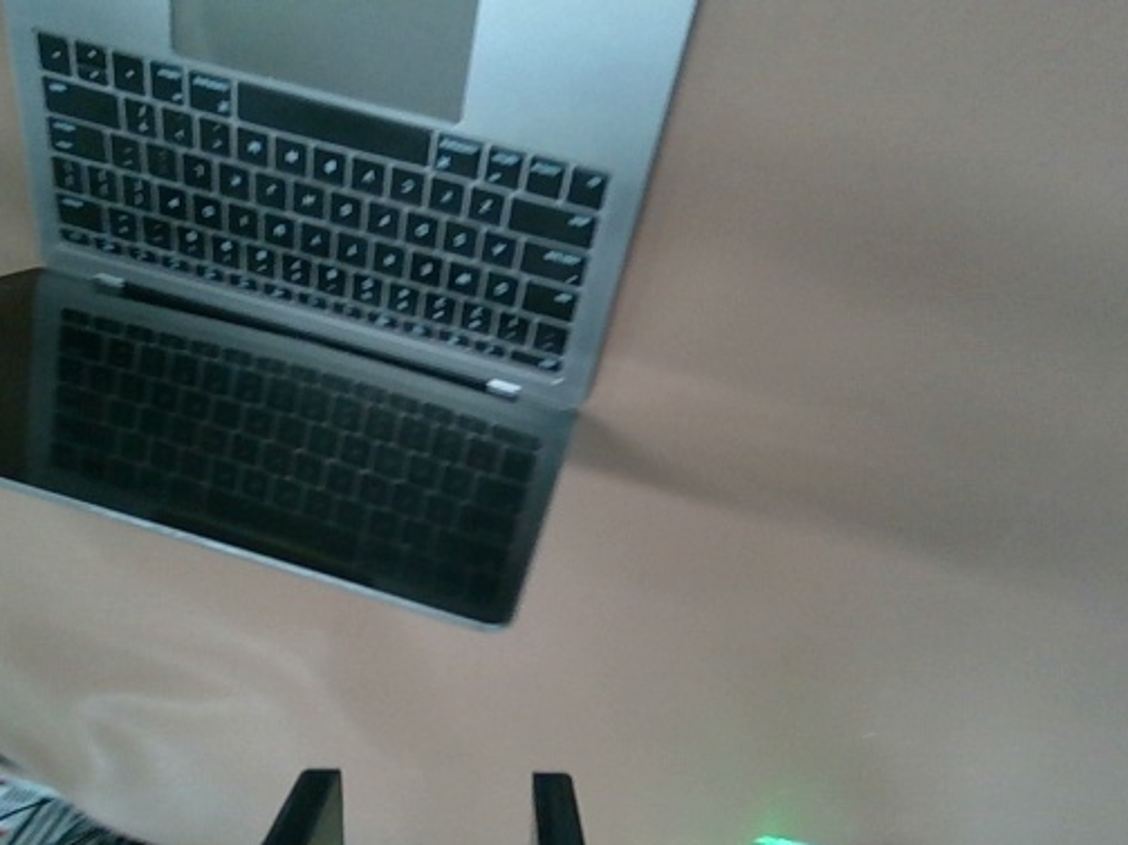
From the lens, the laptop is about 405mm away.
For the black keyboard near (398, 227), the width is 100mm.
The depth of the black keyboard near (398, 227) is 409mm.
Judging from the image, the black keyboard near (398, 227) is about 269mm long.
